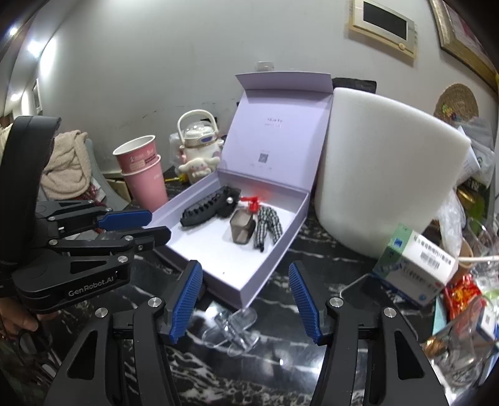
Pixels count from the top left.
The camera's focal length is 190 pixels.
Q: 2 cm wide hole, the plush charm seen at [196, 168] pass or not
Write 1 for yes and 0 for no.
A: 0
